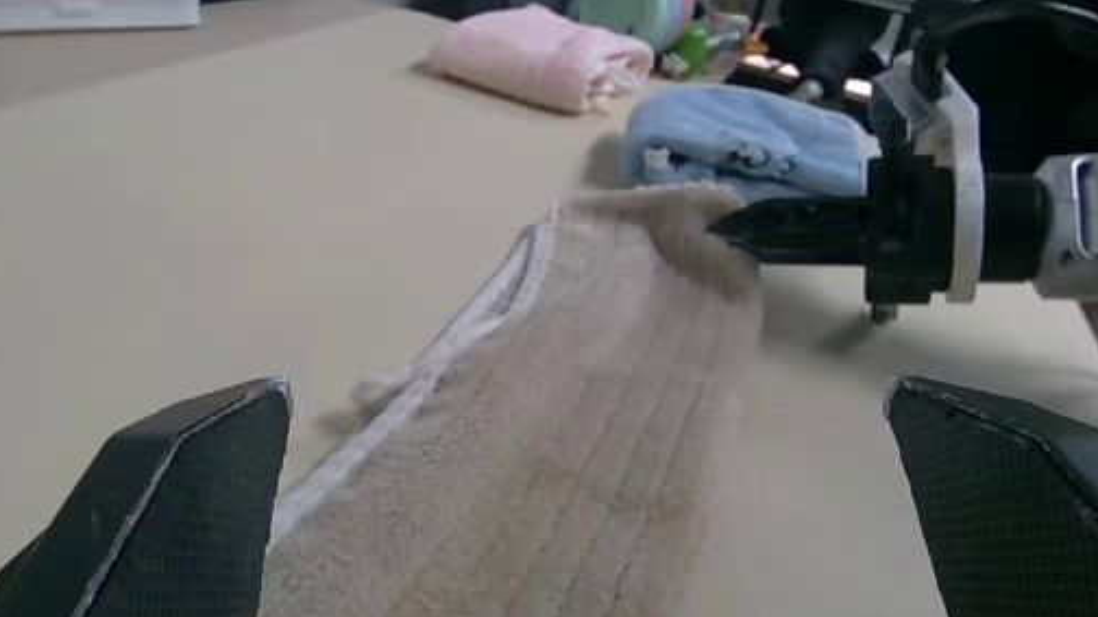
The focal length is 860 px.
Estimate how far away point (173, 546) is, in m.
0.071
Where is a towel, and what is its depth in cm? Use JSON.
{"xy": [526, 55], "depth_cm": 63.4}
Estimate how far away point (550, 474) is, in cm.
27.2
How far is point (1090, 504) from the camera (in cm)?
6.7
